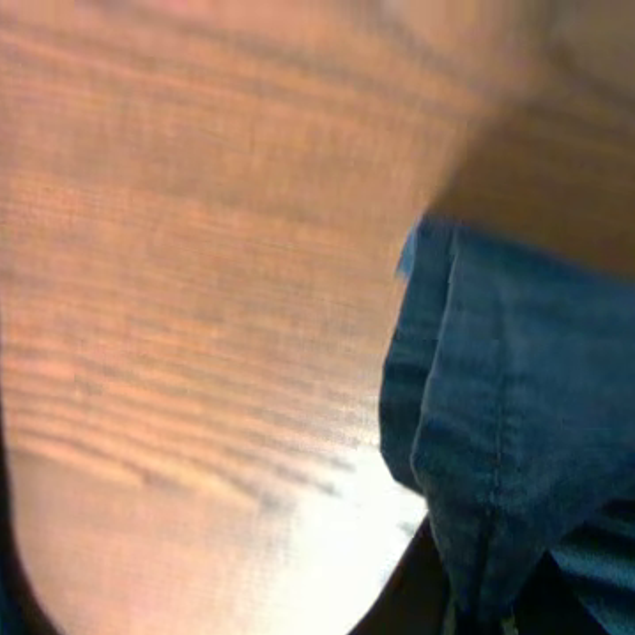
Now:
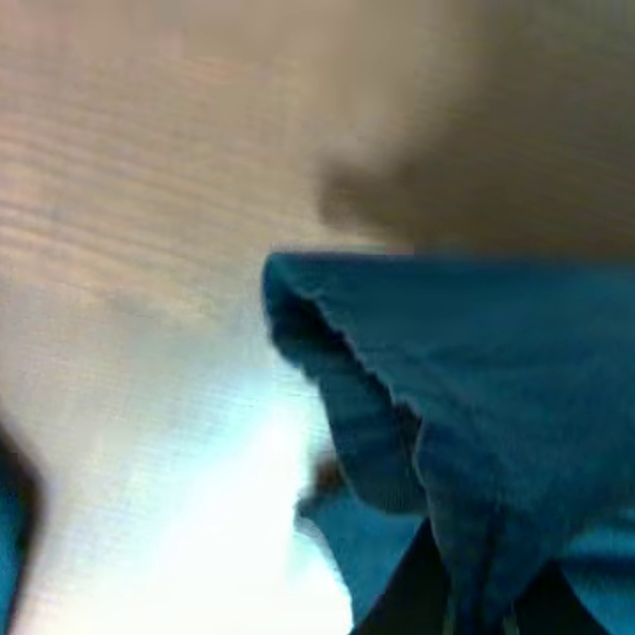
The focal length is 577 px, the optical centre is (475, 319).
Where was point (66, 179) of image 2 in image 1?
[95, 353]
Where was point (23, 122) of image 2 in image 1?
[55, 298]
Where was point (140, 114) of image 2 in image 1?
[164, 281]
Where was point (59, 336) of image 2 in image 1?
[93, 513]
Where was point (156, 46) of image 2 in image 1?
[178, 210]
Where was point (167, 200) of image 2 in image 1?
[193, 370]
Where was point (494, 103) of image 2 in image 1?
[546, 242]
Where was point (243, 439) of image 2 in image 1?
[280, 623]
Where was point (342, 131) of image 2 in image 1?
[374, 286]
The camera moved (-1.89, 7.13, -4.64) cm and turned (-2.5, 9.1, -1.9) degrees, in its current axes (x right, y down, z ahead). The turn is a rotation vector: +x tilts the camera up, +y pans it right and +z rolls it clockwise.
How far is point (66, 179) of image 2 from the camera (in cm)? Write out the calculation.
Same point in image 1: (95, 353)
Lens distortion: small
With the camera's turn undone = (95, 353) rotated by (2.5, -9.1, 1.9) degrees = (-53, 315)
Shift in y = 315 - 179 = 136 px
Pixels from centre = 315 - 319 = -4 px
Depth = (focal length × move down - pixels from centre × move ahead) / shift = (577 × 7.13 - (-4) × (-4.64)) / 136 = (4114.01 - 18.56) / 136 = 4095.45 / 136 = 30.1 cm
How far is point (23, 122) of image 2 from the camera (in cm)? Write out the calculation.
Same point in image 1: (55, 298)
Lens distortion: small
With the camera's turn undone = (55, 298) rotated by (2.5, -9.1, 1.9) degrees = (-105, 250)
Shift in x = -105 - 23 = -128 px
Pixels from centre = -105 - 475 = -580 px
Depth = (focal length × move right - pixels from centre × move ahead) / shift = (577 × (-1.89) - (-580) × (-4.64)) / (-128) = (-1090.53 - 2691.2) / (-128) = -3781.73 / (-128) = 29.5 cm
